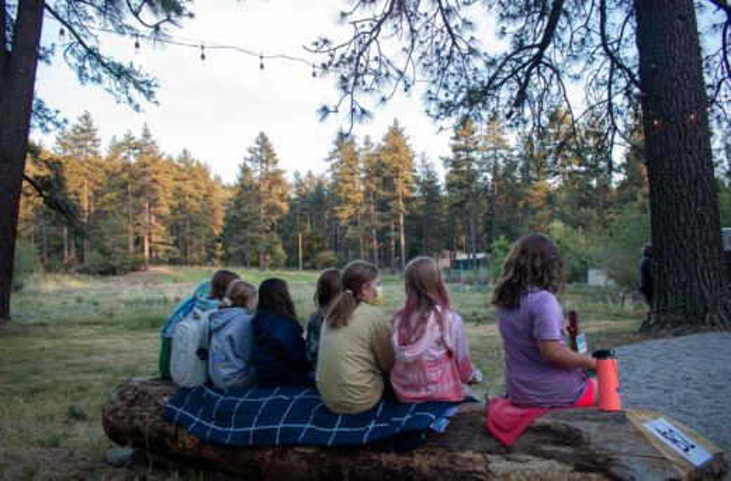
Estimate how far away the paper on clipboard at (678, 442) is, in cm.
286.0
